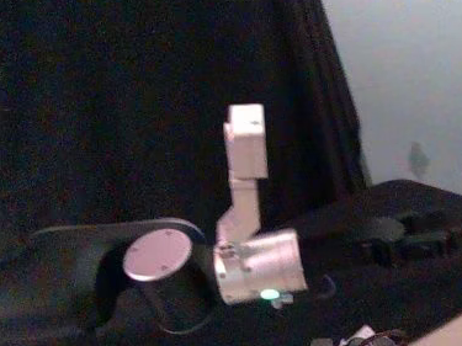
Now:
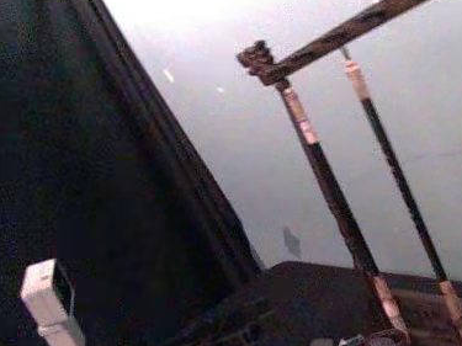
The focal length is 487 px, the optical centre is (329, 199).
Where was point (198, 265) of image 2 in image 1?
[307, 161]
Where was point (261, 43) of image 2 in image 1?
out of view
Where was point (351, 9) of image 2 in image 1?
out of view
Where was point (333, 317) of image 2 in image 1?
out of view
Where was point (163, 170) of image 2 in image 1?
[294, 52]
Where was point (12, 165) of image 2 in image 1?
[152, 9]
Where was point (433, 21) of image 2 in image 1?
out of view
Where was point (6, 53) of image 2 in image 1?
out of view
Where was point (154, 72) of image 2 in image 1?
out of view
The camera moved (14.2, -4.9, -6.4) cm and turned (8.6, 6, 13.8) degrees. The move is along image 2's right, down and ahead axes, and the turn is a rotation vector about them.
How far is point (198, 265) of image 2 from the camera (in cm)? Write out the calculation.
In image 1: (307, 161)
Lens distortion: small
Without the rotation = (307, 161) rotated by (-8.6, -6, -13.8) degrees = (256, 246)
Parallax in x = 256 − 198 = 58 px
Pixels from centre = 256 − 329 = -73 px
Depth = (focal length × move right − pixels from centre × move ahead) / parallax = (487 × 14.2 − (-73) × (-6.4)) / 58 = (6915.4 − 467.2) / 58 = 6448.2 / 58 = 111.2 cm
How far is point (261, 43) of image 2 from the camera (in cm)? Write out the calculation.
In image 1: out of view, so can't triangulate
Estimated depth ≈ 43.1 cm
